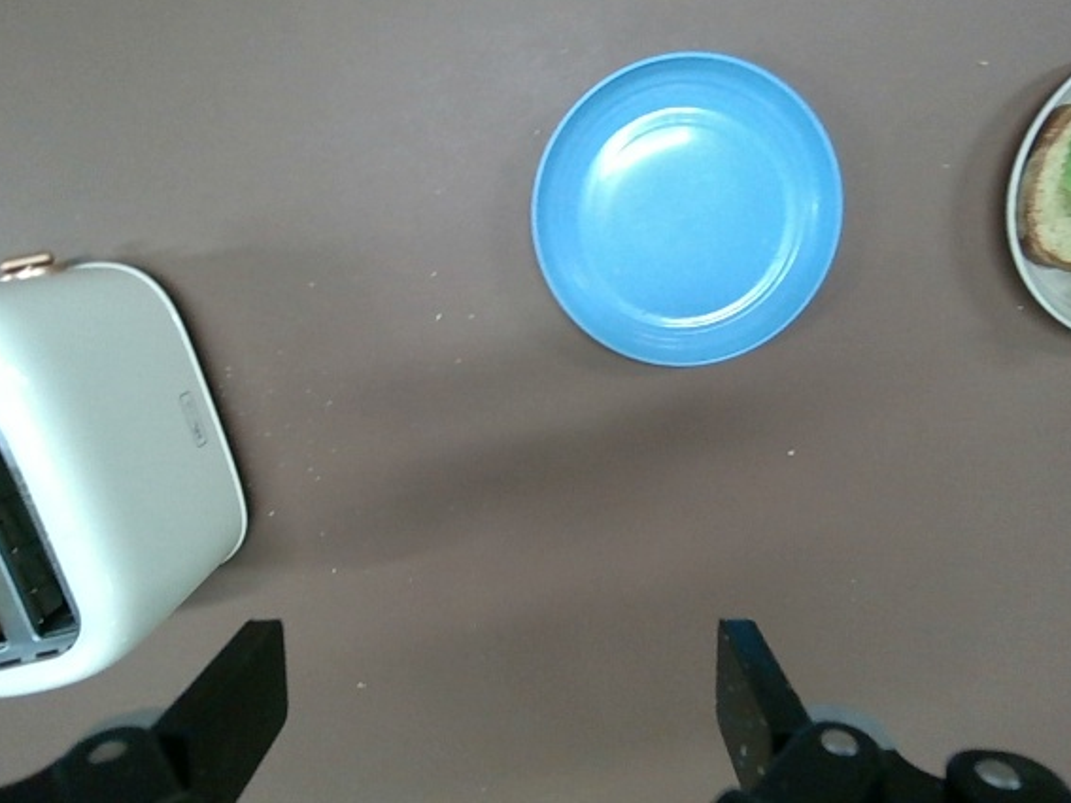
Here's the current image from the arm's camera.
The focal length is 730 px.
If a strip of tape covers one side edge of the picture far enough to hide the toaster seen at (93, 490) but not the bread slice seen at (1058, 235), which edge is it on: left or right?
Left.

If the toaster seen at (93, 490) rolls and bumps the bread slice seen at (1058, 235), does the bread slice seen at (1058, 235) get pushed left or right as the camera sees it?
Right.

